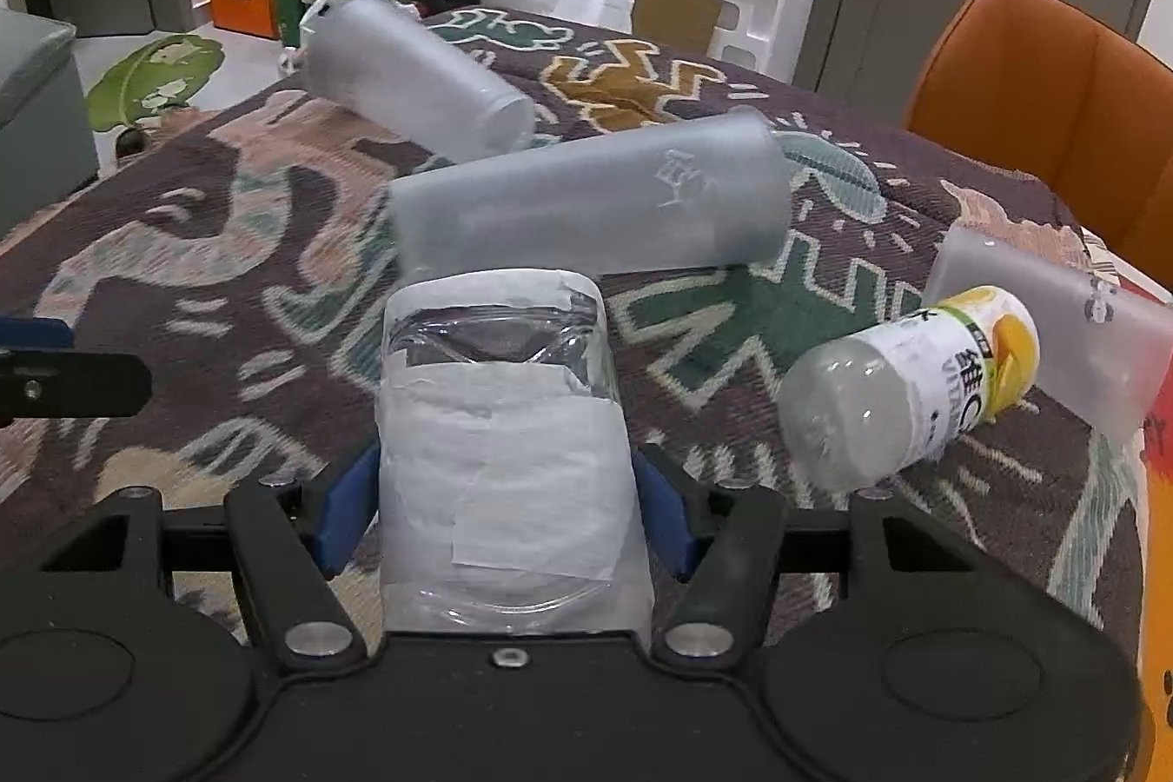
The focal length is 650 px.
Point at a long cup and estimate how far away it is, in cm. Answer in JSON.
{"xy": [692, 192], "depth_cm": 28.5}
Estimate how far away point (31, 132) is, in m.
1.205
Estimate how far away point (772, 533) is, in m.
0.077
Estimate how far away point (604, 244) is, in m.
0.302
